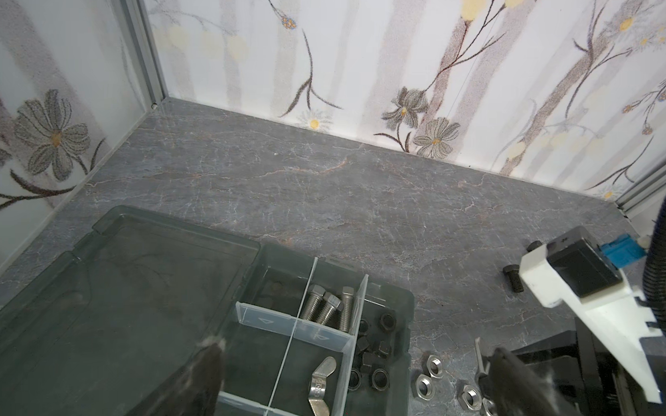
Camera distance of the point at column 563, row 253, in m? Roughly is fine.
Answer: Roughly 0.16 meters.
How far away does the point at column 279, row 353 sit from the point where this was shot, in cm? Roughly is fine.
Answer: It's 31 centimeters away.
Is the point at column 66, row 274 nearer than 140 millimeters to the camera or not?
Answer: nope
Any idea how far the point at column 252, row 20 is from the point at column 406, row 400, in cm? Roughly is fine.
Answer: About 57 centimeters, straight-line.
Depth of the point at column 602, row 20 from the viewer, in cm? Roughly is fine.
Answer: Around 43 centimeters.
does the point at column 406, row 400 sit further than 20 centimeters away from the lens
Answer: yep
